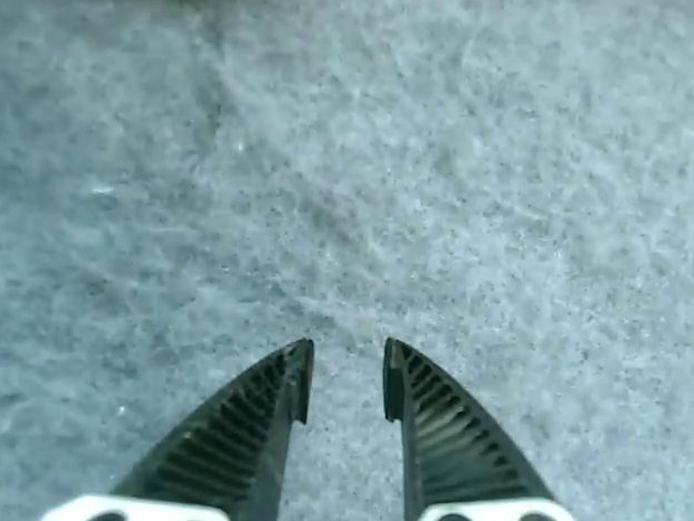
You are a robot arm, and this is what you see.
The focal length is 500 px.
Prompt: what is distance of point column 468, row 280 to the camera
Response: 155 mm

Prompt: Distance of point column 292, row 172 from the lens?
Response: 145 mm

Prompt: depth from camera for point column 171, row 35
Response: 143 mm

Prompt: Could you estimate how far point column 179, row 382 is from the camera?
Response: 129 mm

